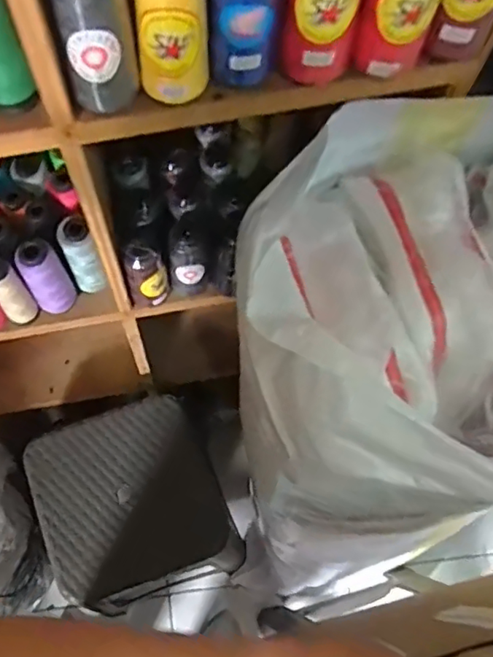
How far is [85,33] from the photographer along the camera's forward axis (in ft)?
1.24

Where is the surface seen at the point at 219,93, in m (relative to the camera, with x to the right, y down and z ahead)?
(-0.024, -0.177, 0.458)

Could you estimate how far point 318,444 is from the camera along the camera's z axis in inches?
17.42

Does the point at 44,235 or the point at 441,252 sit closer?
the point at 441,252

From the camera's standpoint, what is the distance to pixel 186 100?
449 millimetres

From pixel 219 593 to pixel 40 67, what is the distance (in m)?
1.12

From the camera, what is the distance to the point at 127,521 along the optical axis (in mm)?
812

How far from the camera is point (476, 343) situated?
0.48m

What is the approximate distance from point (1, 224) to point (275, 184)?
31.9 centimetres

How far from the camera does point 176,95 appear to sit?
1.446ft

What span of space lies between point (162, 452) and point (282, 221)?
493 millimetres

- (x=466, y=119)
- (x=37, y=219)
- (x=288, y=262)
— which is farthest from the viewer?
(x=37, y=219)

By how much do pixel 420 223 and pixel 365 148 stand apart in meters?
0.09

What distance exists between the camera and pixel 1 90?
417 mm

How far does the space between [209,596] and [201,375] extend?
519 mm

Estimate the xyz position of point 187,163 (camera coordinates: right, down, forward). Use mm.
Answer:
(-73, -190, 688)

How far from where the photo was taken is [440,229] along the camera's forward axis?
0.53 metres

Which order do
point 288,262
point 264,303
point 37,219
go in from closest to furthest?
point 264,303 → point 288,262 → point 37,219

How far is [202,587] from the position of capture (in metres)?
1.19

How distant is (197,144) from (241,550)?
2.922ft

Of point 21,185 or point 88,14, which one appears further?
point 21,185

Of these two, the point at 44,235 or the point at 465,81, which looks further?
the point at 44,235

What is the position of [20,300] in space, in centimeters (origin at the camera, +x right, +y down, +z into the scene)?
(-27.9, -3.3, 66.8)
